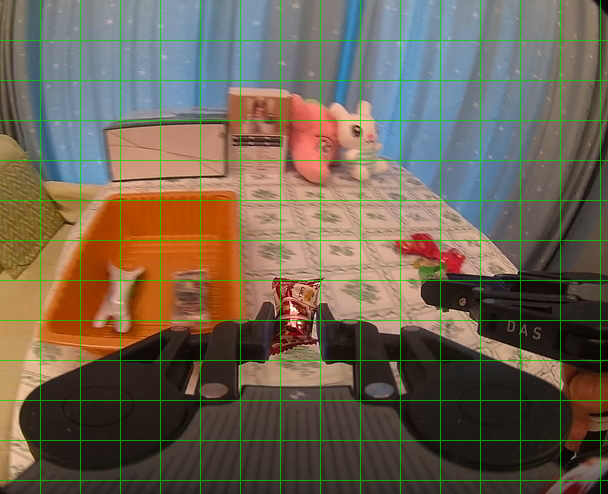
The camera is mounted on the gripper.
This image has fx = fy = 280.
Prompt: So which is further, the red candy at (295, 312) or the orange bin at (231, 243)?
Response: the orange bin

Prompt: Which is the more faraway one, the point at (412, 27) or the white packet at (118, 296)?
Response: the point at (412, 27)

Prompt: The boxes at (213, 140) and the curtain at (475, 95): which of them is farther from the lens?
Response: the curtain

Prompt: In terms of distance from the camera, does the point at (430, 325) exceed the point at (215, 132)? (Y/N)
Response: N

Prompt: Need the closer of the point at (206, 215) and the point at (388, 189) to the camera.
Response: the point at (206, 215)

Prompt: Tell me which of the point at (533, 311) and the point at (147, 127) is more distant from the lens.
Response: the point at (147, 127)

